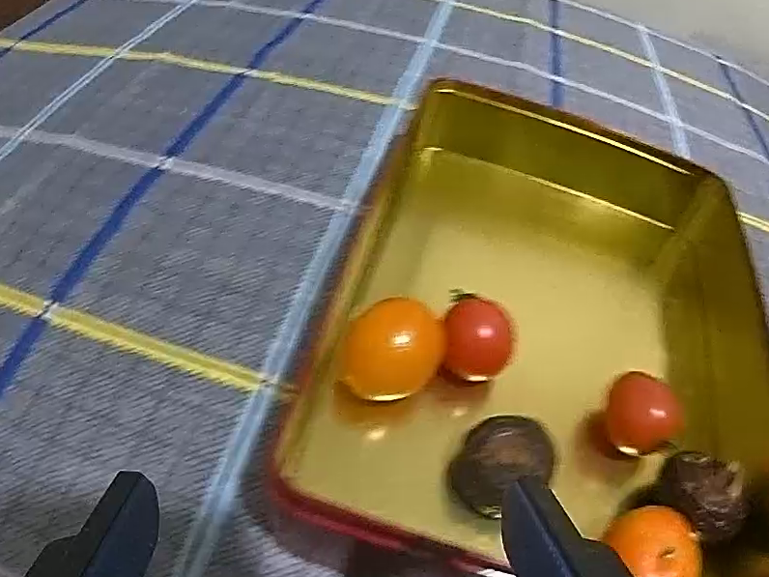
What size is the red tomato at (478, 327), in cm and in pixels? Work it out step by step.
Actual span ~ 3.2 cm
Edges: (477, 381), (479, 297)
Apparent span = sqrt((479 - 477)**2 + (381 - 297)**2) = 84 px
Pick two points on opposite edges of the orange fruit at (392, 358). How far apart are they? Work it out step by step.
Actual span ~ 3.6 cm
Edges: (392, 298), (392, 400)
Apparent span = 400 - 298 = 102 px
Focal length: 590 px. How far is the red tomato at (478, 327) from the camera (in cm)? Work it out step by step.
Distance from the camera = focal length * actual span / apparent span = 590 * 3.2 / 84 = 22.5 cm
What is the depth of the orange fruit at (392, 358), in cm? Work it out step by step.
Distance from the camera = focal length * actual span / apparent span = 590 * 3.6 / 102 = 20.8 cm
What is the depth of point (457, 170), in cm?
31.2
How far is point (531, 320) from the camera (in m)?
0.25
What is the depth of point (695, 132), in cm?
38.8
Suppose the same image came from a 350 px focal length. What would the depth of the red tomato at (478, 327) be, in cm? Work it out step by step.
Distance from the camera = focal length * actual span / apparent span = 350 * 3.2 / 84 = 13.3 cm
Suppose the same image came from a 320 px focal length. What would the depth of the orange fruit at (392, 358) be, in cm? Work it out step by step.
Distance from the camera = focal length * actual span / apparent span = 320 * 3.6 / 102 = 11.3 cm
